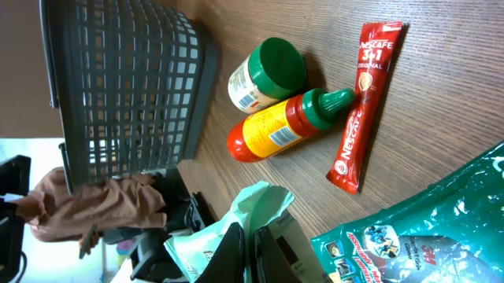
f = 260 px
If the red sachet seen at column 380, row 32 is nudged a bit to the right in the camera view, does the horizontal gap between it and the red sauce bottle seen at column 291, row 121 shrink? no
An arrow in the image starts at the red sauce bottle seen at column 291, row 121 and ends at the red sachet seen at column 380, row 32. Ignoring vertical movement, which way does it point, left or right? right
If this photo were flipped upside down, would the green-lidded jar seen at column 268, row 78 appear above the red sauce bottle seen at column 291, row 121? no
Measuring distance in pixels from the image's bottom edge, which of the red sachet seen at column 380, row 32 or the green-lidded jar is closer? the green-lidded jar
